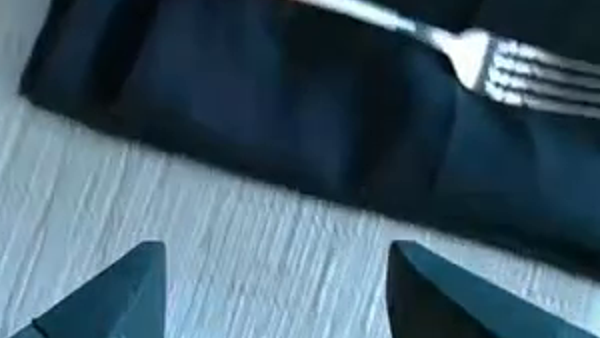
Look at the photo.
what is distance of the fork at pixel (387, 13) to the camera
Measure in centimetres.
About 22.8 centimetres
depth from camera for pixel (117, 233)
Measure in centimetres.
About 21.3 centimetres
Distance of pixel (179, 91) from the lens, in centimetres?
About 20.2 centimetres
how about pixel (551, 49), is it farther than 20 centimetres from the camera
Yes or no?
Yes
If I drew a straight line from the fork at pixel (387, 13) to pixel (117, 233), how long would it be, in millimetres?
About 120 millimetres
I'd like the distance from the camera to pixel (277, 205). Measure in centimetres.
About 23.0 centimetres
